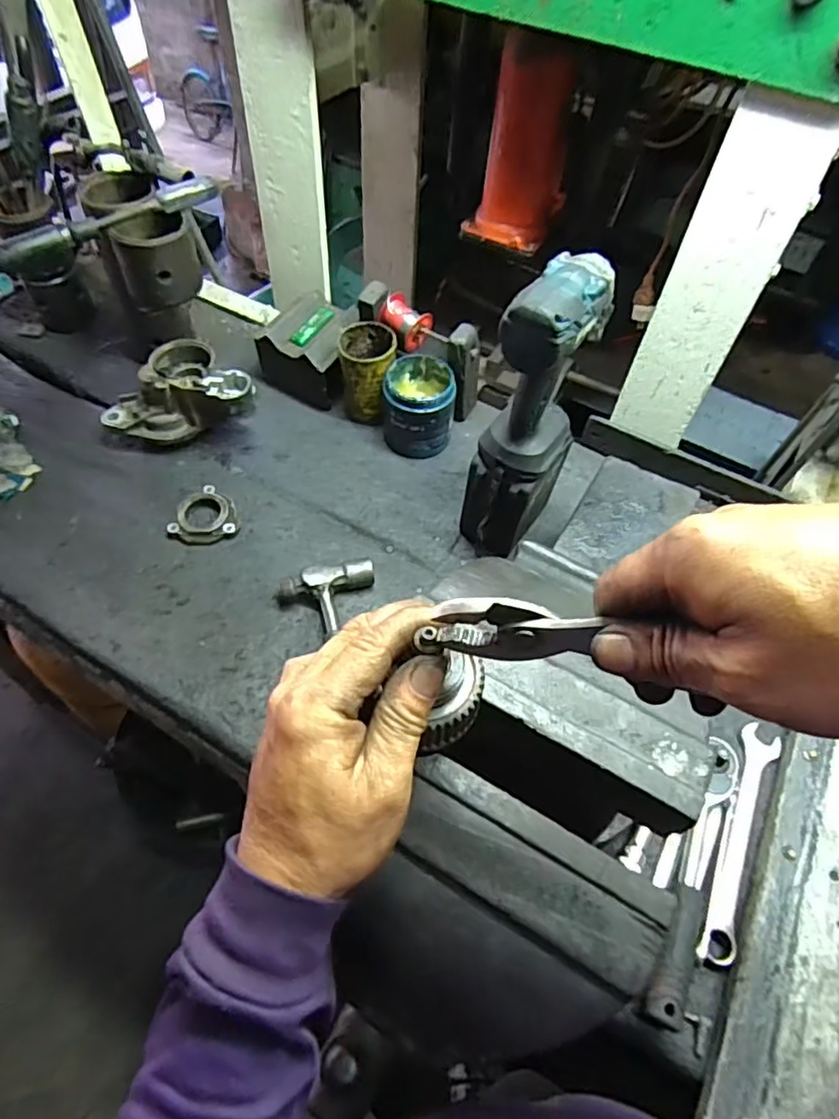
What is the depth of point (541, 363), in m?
0.595
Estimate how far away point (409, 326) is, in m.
0.778
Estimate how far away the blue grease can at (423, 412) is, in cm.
80.6
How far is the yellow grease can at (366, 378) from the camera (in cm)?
82.2
